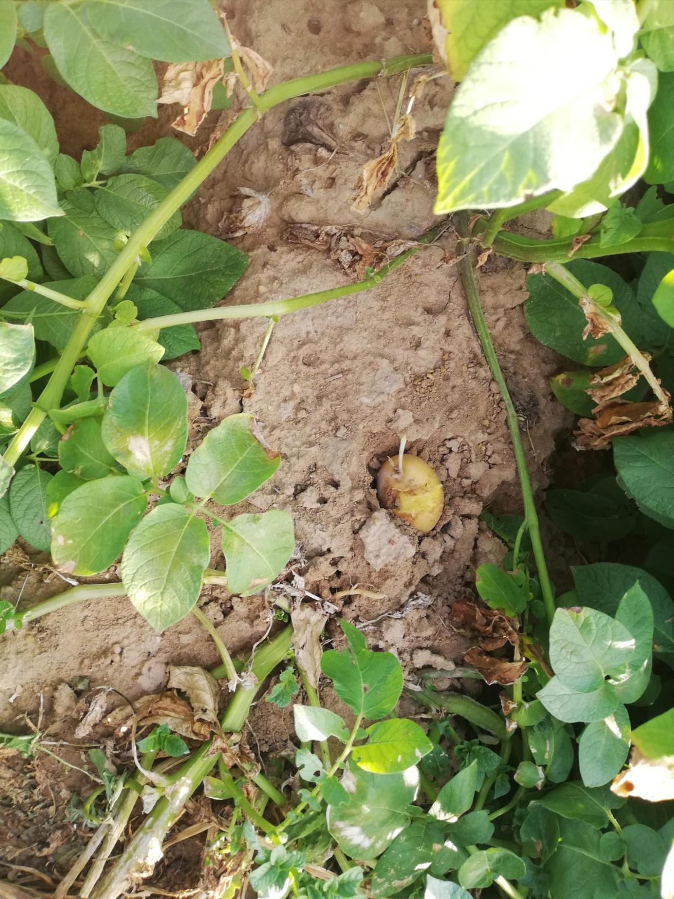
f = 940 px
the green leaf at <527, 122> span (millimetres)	85
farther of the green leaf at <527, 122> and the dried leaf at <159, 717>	dried leaf
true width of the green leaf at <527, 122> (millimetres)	56
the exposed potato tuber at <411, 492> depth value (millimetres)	533
